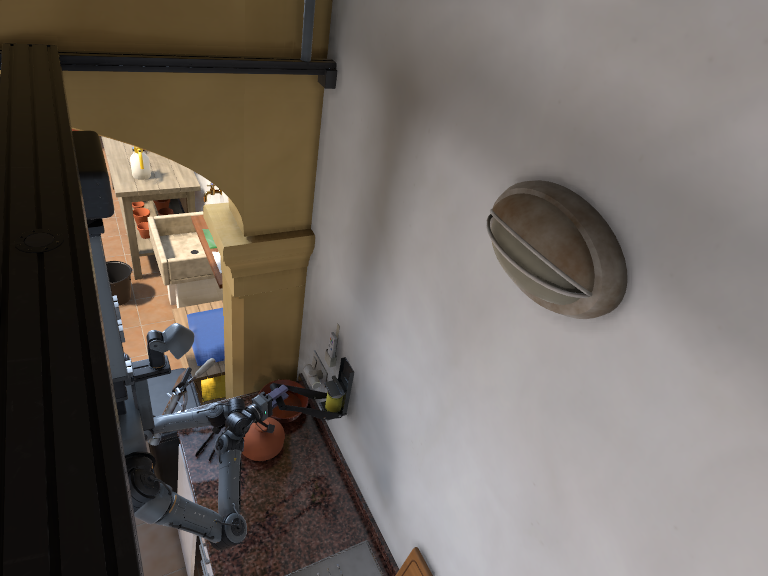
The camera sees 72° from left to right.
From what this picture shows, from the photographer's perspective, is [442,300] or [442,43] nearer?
[442,43]

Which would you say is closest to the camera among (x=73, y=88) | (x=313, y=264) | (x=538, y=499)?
(x=538, y=499)

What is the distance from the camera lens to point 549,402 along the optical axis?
1105mm

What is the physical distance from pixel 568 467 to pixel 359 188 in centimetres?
105.2

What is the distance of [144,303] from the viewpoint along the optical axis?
418.6 cm

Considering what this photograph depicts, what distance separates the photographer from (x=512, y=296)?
1151 millimetres

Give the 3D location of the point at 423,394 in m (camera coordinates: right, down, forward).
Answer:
(0.119, 0.321, 1.578)

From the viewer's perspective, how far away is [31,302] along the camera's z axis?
25.73 inches

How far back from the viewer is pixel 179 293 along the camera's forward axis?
3634 mm

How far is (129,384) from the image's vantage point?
153.5cm

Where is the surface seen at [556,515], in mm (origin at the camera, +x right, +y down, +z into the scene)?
(377, 497, 1145)

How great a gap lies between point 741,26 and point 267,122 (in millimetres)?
1447

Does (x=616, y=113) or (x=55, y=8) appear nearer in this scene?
(x=616, y=113)

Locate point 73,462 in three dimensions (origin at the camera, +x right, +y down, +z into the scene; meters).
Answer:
(-0.297, 0.167, 0.502)

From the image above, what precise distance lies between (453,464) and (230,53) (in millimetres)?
1406

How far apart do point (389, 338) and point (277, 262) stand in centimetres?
71.7

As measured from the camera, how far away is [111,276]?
13.707ft

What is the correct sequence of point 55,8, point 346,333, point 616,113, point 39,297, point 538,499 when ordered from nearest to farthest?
point 39,297 → point 616,113 → point 538,499 → point 55,8 → point 346,333

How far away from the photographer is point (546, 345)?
1.084m

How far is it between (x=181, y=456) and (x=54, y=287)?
6.575 ft

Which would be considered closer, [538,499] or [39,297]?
[39,297]

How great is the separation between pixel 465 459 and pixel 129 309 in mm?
3486

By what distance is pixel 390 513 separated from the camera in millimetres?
1954
